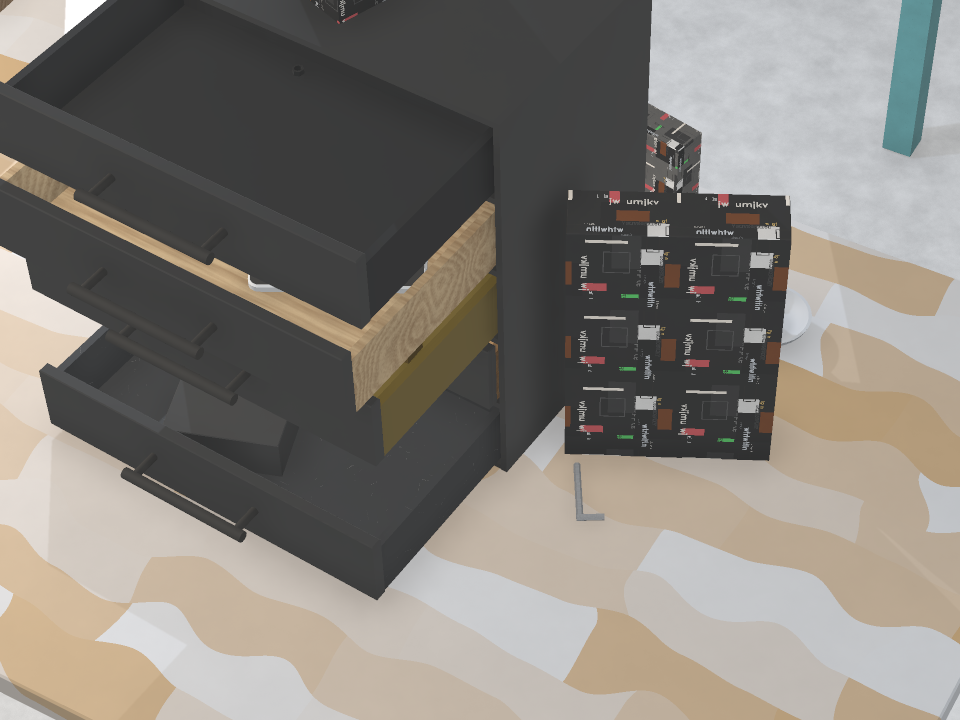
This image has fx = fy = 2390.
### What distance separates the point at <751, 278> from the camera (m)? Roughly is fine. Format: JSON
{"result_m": 2.0}

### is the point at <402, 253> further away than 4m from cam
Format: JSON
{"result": false}

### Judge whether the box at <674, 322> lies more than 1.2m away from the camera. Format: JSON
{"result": true}

